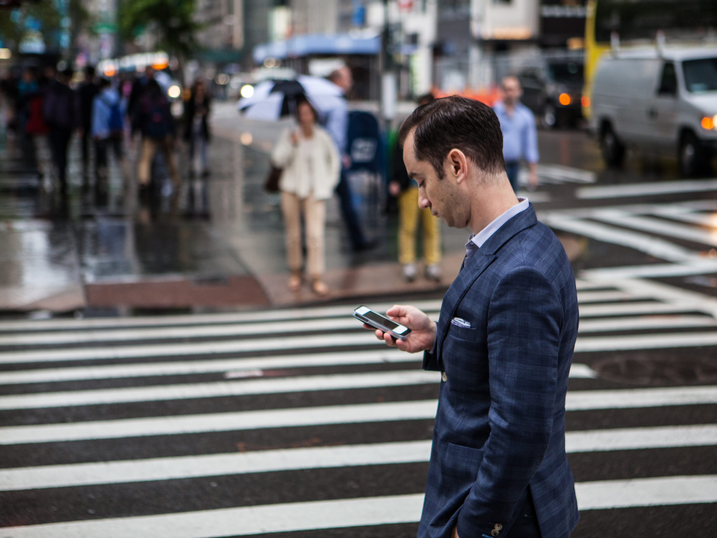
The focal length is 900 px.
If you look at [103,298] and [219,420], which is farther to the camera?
[103,298]

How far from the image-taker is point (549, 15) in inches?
2141

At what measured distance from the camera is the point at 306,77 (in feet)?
39.4

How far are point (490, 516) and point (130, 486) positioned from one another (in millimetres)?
3287

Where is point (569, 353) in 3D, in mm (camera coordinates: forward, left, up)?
(2302, -539, -216)

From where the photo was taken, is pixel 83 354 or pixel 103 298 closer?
pixel 83 354

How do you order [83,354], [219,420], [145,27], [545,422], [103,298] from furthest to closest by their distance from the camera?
1. [145,27]
2. [103,298]
3. [83,354]
4. [219,420]
5. [545,422]

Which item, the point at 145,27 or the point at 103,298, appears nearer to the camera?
the point at 103,298

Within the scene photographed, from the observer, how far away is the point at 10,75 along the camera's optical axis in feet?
121

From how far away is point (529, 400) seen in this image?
2.10 meters

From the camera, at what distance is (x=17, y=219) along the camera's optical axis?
14417 millimetres

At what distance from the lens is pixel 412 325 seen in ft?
8.62

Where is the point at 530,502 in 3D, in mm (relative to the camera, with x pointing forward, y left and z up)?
(2239, -428, -581)

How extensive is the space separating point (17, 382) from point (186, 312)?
2.94 m

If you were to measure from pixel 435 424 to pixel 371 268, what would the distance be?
880cm

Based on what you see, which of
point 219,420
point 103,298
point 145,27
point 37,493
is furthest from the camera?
point 145,27

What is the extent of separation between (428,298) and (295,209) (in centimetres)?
180

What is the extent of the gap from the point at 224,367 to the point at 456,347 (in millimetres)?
5346

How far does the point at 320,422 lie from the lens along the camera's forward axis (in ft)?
19.7

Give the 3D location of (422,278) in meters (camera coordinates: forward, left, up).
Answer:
(10.80, -0.77, -0.11)

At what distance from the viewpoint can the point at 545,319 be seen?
209 cm

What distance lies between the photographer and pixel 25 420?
19.9 feet

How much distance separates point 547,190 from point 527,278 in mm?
16887
